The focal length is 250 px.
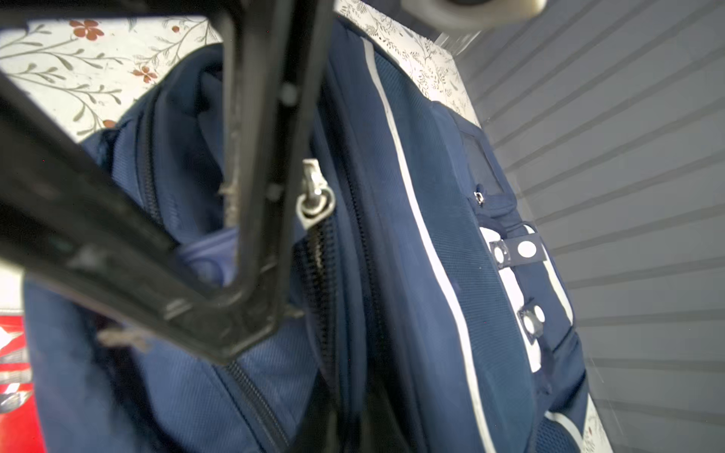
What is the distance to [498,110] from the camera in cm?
54.3

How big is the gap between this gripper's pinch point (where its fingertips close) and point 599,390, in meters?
0.546

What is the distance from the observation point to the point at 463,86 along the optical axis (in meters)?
0.551

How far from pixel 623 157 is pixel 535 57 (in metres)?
0.233

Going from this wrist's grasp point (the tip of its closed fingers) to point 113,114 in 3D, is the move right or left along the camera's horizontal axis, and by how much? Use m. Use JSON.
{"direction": "left", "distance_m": 0.170}

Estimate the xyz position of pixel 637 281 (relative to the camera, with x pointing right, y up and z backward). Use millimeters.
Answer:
(420, -83, -372)

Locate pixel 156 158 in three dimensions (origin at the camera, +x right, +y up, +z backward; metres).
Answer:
(-0.083, 0.025, -0.109)

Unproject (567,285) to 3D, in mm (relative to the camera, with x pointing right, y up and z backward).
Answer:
(376, -106, -442)

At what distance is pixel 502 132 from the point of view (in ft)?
1.761

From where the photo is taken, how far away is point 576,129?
43.3 centimetres

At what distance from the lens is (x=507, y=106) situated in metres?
0.528

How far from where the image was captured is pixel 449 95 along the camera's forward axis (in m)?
0.496

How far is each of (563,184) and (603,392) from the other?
319 mm

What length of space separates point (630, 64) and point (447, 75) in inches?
10.65

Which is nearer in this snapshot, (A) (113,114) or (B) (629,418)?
(A) (113,114)

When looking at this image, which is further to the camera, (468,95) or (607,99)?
(468,95)

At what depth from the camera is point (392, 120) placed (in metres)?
0.125

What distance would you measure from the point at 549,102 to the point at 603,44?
3.70 inches

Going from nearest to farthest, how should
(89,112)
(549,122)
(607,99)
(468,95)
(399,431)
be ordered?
1. (399,431)
2. (89,112)
3. (607,99)
4. (549,122)
5. (468,95)

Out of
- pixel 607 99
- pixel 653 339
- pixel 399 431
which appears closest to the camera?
pixel 399 431

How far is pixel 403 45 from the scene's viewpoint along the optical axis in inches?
18.58

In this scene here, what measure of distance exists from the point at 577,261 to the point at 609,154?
0.165 metres

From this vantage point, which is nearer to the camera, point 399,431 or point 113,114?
point 399,431

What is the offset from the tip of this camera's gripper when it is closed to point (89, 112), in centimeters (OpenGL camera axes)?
(-18.0, 12.0, -8.3)

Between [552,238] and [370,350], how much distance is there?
1.691 feet

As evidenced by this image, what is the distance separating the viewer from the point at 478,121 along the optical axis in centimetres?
57.9

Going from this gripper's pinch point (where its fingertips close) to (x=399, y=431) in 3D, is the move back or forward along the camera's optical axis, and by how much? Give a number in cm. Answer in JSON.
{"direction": "back", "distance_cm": 3.2}
